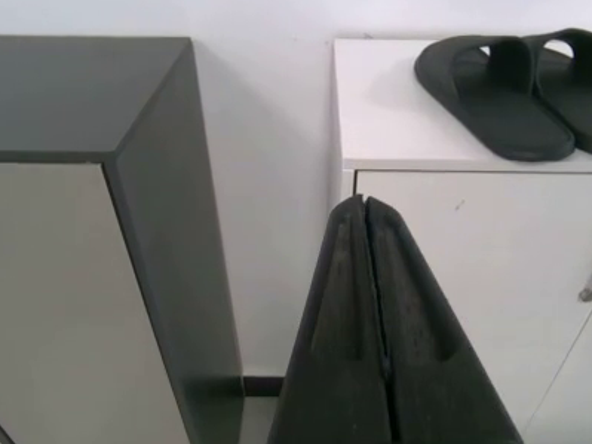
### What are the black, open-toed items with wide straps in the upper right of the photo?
A pair of slide sandals

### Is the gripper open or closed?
Closed

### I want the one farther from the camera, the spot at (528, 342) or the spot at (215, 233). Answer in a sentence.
Of the spot at (528, 342) and the spot at (215, 233), the one with the larger depth is the spot at (215, 233).

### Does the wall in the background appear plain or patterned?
The wall appears plain, with no printed pattern.

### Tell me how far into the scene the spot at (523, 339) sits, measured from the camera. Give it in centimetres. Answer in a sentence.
The distance from the camera to the spot at (523, 339) is 46.9 cm.

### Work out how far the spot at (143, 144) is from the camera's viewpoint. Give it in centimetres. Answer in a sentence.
Judging by eye, the spot at (143, 144) is 41.3 cm from the camera.

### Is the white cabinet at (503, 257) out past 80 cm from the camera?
no

